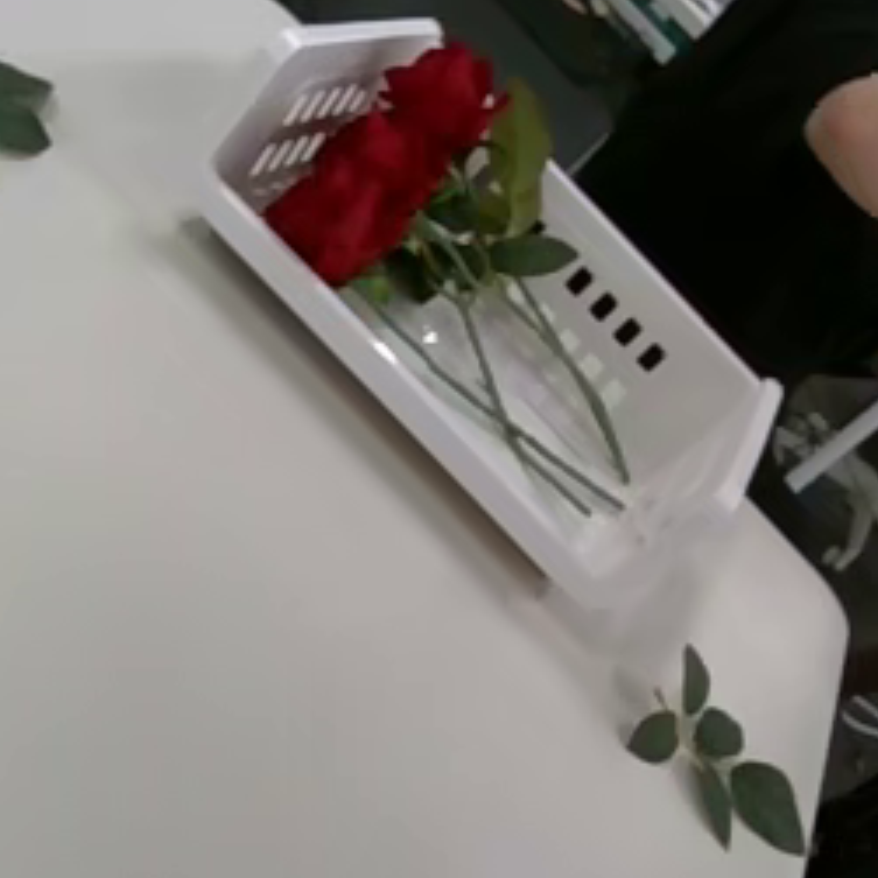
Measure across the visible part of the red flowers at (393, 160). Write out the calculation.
Physical size ≈ 6.9 cm
Edge pixels: (349, 120), (432, 196)
Size in the image = √((432 - 349)² + (196 - 120)²) = 113 px
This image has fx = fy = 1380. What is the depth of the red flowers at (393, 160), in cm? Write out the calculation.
Depth = focal length · physical size / size in the image = 1380 · 6.9 / 113 = 84.3 cm
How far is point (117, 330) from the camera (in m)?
0.681
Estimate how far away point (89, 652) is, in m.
0.532
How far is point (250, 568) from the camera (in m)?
0.633
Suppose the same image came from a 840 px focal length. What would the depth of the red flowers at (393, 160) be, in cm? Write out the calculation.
Depth = focal length · physical size / size in the image = 840 · 6.9 / 113 = 51.3 cm
